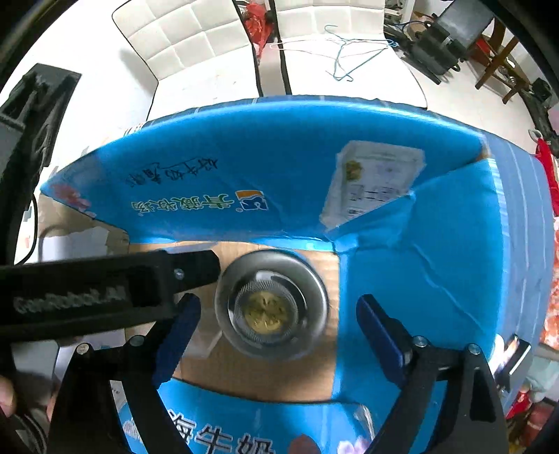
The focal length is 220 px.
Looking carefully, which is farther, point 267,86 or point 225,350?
point 267,86

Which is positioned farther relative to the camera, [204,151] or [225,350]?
[225,350]

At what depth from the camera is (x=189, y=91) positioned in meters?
0.580

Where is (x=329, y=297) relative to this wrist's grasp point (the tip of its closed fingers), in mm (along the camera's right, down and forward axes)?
(43, 13, 41)

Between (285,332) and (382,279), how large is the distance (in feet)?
0.235

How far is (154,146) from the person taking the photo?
89 mm

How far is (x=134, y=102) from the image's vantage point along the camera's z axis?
60.9 cm

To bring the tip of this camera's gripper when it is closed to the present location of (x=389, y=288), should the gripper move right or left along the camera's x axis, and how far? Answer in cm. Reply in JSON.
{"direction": "right", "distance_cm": 7.1}

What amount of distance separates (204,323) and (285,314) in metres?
0.102

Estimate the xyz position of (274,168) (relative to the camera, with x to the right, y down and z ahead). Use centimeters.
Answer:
(-0.1, -3.3, 10.1)

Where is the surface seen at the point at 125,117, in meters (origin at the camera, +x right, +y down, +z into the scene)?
(-0.601, -0.478, 0.599)

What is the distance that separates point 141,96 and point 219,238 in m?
0.903

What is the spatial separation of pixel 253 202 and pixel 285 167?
3.7 centimetres

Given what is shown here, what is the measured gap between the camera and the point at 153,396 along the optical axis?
0.044 meters

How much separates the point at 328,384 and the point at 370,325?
0.116 metres

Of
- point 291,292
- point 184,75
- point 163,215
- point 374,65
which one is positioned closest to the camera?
point 291,292

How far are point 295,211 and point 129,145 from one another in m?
0.107

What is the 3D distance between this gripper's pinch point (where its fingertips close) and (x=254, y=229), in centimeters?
5.8

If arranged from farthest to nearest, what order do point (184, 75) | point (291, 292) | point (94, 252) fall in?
point (184, 75) > point (94, 252) > point (291, 292)

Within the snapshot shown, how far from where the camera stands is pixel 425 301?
0.308ft

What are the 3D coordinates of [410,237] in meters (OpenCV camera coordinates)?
(0.076, 0.000, 0.106)

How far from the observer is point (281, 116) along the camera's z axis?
73mm

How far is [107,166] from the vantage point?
10.0 centimetres

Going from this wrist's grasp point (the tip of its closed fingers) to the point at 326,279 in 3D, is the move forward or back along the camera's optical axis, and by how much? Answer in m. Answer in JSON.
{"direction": "forward", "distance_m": 0.041}

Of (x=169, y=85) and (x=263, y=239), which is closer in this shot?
(x=263, y=239)

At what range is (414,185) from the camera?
0.095 metres

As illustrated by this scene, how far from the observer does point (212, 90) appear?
563 mm
